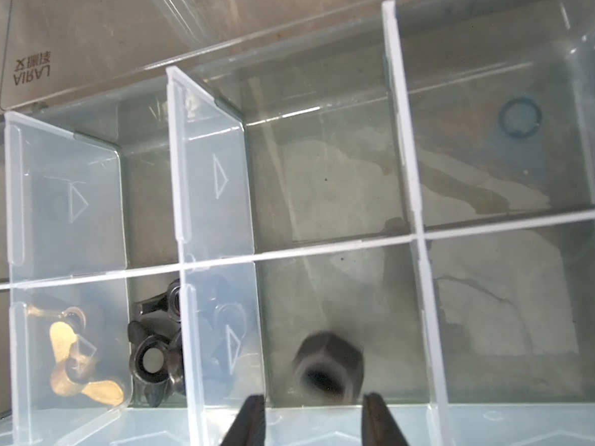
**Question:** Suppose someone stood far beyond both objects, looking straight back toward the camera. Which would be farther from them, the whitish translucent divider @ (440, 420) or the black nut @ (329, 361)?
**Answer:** the whitish translucent divider

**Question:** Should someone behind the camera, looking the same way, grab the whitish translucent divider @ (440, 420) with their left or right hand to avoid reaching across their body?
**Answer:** right

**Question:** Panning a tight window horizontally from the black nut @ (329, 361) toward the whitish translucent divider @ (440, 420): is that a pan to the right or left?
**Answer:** right

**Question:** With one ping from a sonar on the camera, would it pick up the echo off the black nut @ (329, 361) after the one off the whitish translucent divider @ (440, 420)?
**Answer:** yes

